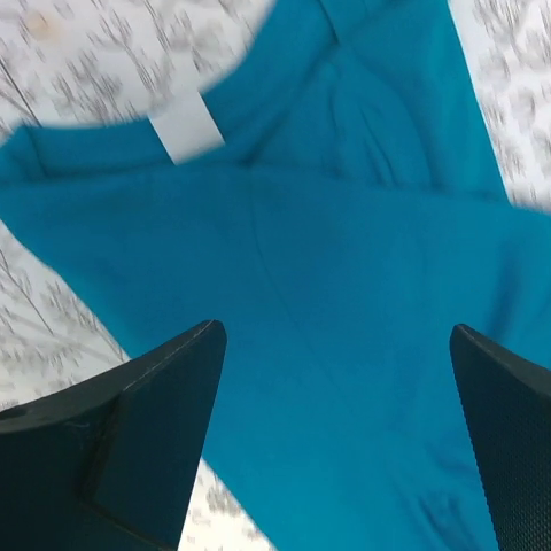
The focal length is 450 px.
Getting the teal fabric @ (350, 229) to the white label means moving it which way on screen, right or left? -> Left.
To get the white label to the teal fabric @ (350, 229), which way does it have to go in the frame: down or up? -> Down.
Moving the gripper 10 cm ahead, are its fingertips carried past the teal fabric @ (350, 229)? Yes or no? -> Yes.
